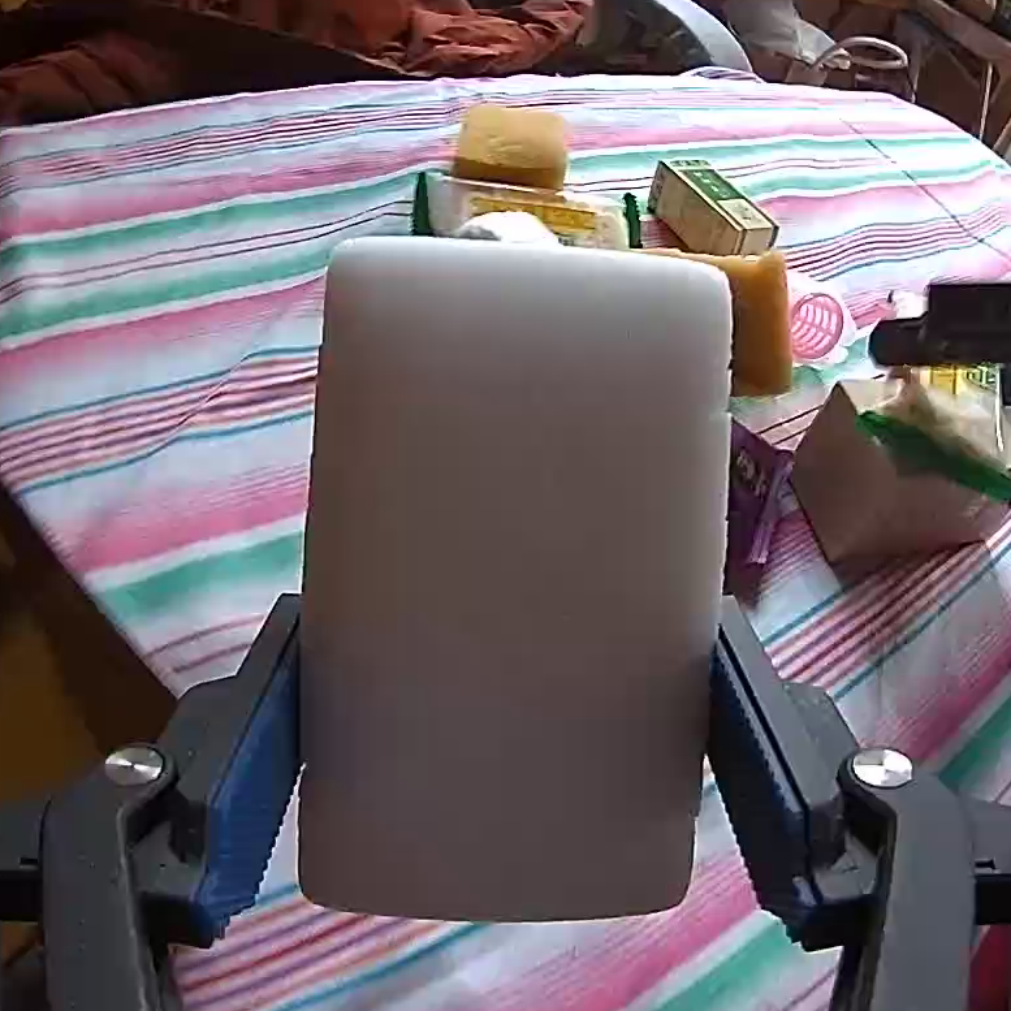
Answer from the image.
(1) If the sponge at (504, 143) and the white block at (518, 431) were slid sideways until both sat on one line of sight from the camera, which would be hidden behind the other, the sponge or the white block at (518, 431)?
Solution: the sponge
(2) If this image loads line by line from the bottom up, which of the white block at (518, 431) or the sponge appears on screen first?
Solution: the white block
